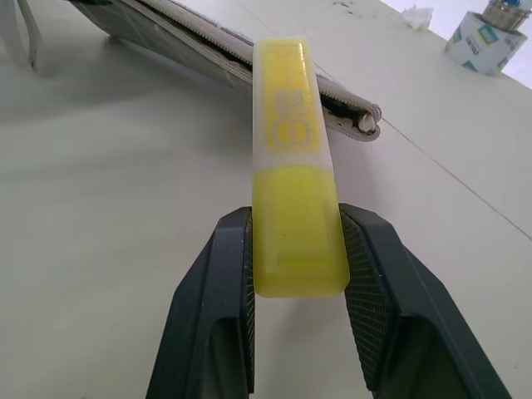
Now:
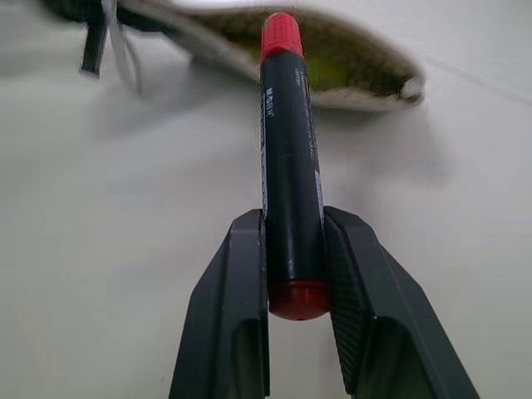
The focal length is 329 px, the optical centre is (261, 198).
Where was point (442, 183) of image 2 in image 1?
hidden
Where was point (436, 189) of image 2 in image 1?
hidden
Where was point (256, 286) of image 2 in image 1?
on the gripper
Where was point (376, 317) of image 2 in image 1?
on the gripper
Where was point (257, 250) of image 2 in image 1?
on the gripper
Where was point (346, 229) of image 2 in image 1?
on the gripper
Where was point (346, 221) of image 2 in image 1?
on the gripper
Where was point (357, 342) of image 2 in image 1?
on the gripper
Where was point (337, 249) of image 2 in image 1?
on the gripper
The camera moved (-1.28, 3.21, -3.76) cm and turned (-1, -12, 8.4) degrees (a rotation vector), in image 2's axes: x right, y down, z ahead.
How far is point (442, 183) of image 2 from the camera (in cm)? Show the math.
In image 1: hidden, so can't triangulate
Depth ≈ 19.0 cm
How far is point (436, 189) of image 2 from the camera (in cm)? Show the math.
In image 1: hidden, so can't triangulate
Depth ≈ 18.7 cm
